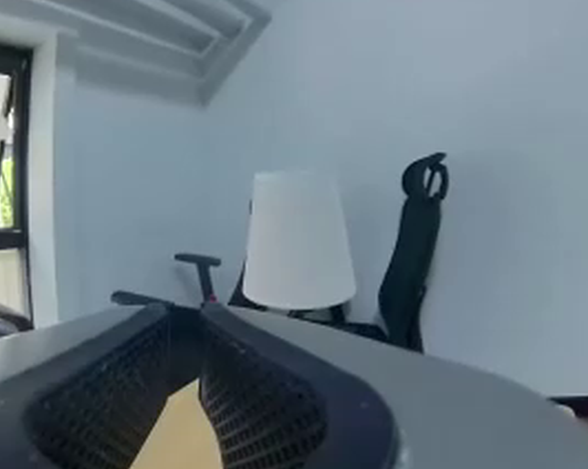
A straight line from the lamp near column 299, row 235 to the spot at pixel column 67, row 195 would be 1.140 m long.
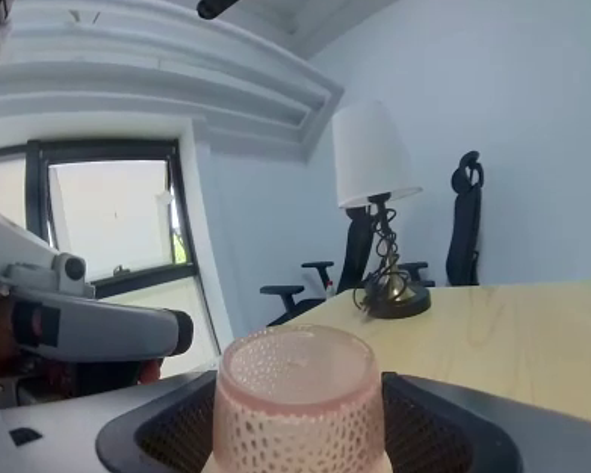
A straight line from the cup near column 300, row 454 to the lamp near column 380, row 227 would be 0.394 m long.
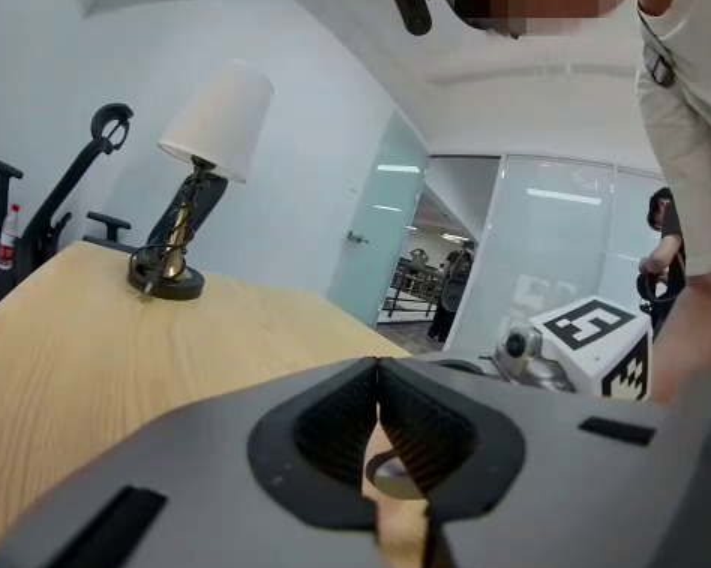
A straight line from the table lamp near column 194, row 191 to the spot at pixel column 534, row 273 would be 2.211 m long.
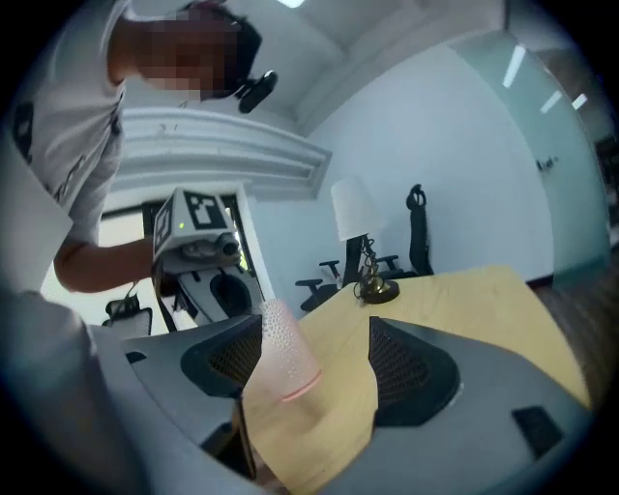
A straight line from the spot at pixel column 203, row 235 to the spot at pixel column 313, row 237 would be 1.698 m long.
